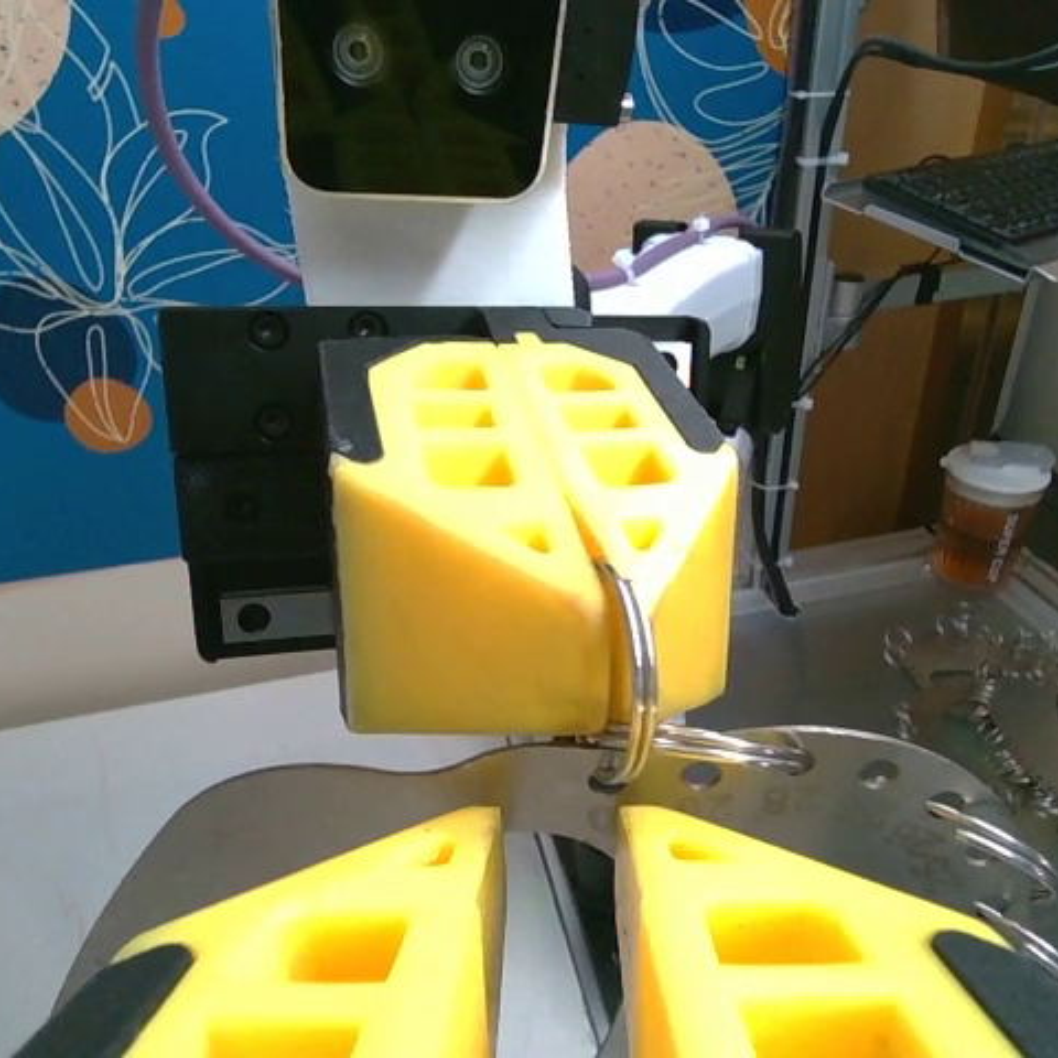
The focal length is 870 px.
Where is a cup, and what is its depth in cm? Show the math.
Position in the image: (990, 512)
Edge pixels: (988, 586), (998, 443)
Size in the image = sqrt((998 - 988)^2 + (586 - 443)^2) = 143 px
Real size: about 14.6 cm
Distance = focal length * real size / size in the image = 870 * 14.6 / 143 = 88.8 cm
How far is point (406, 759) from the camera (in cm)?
70.1
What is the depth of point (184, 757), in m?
0.71
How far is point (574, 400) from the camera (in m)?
0.12
